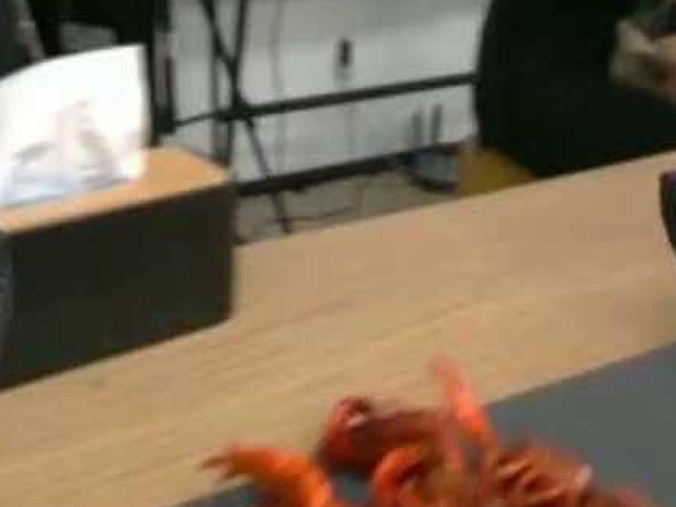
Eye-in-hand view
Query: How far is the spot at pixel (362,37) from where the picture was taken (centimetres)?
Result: About 304.8 centimetres
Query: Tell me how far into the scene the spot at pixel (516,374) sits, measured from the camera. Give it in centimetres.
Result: About 50.7 centimetres
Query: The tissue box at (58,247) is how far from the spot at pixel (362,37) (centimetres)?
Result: About 267.4 centimetres
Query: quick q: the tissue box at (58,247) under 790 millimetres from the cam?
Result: Yes
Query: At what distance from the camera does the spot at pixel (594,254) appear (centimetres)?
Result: About 64.6 centimetres
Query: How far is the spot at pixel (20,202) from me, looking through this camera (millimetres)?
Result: About 490 millimetres
